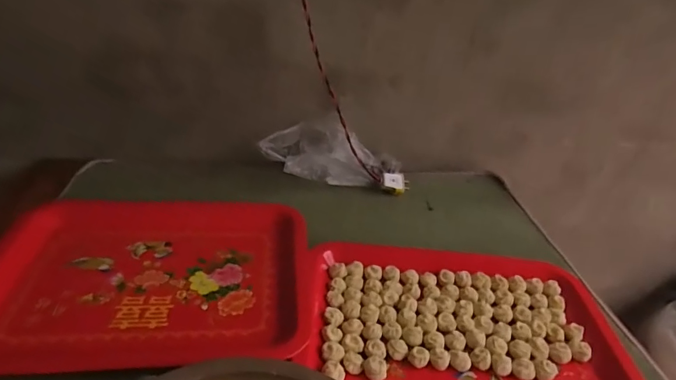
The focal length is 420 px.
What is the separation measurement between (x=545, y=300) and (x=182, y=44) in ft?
2.138

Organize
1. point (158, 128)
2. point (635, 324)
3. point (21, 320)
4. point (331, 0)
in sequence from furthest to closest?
point (635, 324) > point (158, 128) > point (331, 0) > point (21, 320)

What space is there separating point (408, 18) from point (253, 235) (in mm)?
425

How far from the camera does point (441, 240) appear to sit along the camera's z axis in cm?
67.8

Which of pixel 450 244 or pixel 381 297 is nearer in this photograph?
pixel 381 297

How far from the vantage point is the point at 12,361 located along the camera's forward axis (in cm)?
40.6

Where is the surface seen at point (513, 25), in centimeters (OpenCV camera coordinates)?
(29.3, -27.5, 70.6)

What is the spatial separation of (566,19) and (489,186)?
30.7 cm

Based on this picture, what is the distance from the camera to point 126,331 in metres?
0.451

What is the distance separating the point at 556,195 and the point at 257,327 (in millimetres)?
713

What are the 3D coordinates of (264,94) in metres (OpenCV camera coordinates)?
(-0.132, -0.171, 0.760)

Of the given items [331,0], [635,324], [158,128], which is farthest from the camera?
[635,324]

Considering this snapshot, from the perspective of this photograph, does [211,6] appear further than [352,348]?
Yes

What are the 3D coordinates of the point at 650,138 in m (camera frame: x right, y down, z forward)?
(0.646, -0.107, 0.873)

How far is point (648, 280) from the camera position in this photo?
105.7cm

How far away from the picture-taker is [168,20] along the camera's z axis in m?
0.646

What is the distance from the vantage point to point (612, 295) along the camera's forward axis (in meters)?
1.057

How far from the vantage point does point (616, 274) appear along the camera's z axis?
102.6 centimetres

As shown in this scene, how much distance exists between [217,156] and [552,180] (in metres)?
0.682

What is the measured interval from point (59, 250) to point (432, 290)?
472mm

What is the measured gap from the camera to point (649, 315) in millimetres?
1111

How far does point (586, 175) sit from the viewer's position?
891 millimetres

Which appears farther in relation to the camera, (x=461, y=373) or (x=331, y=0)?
(x=331, y=0)
